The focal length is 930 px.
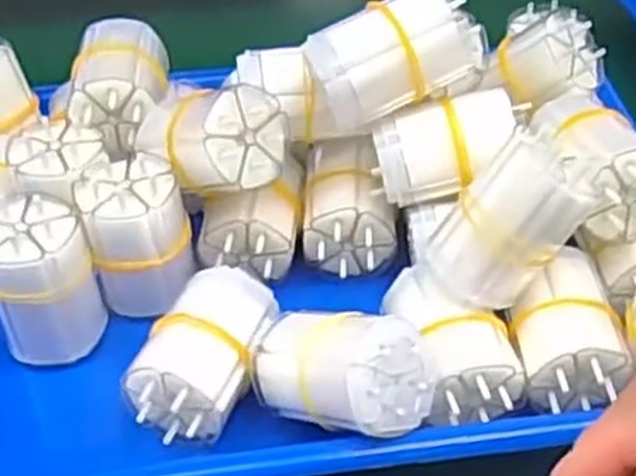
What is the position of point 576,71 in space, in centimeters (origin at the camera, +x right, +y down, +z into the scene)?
(11.0, -7.1, 39.5)

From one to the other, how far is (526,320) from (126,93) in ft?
0.616

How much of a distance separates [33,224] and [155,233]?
4.4 centimetres

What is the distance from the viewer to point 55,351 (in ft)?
1.192

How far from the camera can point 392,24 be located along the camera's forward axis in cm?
34.9

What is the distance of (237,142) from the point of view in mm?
353

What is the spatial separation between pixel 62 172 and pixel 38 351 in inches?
2.75

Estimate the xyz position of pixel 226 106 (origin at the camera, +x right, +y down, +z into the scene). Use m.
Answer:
(-0.034, -0.049, 0.350)

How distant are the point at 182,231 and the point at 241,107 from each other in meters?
0.054

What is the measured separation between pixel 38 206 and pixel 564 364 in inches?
7.83

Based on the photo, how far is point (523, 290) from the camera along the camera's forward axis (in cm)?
34.4

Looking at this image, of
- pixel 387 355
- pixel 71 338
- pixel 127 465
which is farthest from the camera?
pixel 71 338

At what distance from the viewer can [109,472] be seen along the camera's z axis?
0.327 metres

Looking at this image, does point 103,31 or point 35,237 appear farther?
point 103,31

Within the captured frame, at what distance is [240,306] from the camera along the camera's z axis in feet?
1.146

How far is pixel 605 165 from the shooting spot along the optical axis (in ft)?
1.078

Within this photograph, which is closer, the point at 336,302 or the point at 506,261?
the point at 506,261

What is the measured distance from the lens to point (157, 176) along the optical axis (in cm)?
35.8

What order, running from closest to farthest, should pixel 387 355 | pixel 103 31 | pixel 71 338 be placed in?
1. pixel 387 355
2. pixel 71 338
3. pixel 103 31

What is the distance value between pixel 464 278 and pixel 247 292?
8.3cm

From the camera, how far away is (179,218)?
363 mm

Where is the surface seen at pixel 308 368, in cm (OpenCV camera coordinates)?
(-0.3, 4.3, 30.4)

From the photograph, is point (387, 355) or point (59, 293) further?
point (59, 293)
